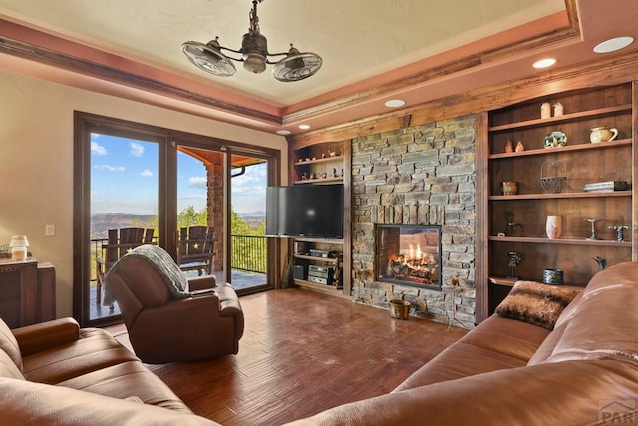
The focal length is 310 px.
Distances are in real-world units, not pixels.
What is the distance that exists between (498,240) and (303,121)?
305 cm

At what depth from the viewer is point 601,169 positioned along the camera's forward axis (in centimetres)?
306

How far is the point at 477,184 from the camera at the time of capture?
11.5 feet

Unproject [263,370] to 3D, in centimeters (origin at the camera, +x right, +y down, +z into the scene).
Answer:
(-46, 130, 255)

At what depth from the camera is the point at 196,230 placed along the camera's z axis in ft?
14.8

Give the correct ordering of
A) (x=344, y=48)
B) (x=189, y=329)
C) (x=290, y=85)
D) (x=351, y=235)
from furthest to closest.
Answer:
(x=351, y=235), (x=290, y=85), (x=344, y=48), (x=189, y=329)

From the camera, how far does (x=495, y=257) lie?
3652 millimetres

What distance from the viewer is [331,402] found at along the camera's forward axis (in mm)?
2129

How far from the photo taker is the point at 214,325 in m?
2.65

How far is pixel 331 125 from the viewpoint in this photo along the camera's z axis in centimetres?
483

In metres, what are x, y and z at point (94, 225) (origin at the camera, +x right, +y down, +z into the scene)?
(-2.63, 0.15, 3.63)

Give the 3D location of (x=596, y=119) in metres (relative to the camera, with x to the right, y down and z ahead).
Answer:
(2.75, -0.93, 3.07)

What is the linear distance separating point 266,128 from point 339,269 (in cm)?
258

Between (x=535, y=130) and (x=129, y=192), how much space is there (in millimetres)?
4835

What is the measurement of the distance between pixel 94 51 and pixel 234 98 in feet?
5.23

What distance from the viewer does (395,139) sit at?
4.24 m

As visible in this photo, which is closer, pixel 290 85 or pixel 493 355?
pixel 493 355

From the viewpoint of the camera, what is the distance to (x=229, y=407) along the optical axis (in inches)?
81.7

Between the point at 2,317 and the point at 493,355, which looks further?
the point at 2,317

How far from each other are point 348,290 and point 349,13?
359 centimetres

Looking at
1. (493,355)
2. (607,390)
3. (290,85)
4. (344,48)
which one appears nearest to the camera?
(607,390)

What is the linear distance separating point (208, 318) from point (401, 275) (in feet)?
8.77

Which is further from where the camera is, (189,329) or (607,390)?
(189,329)
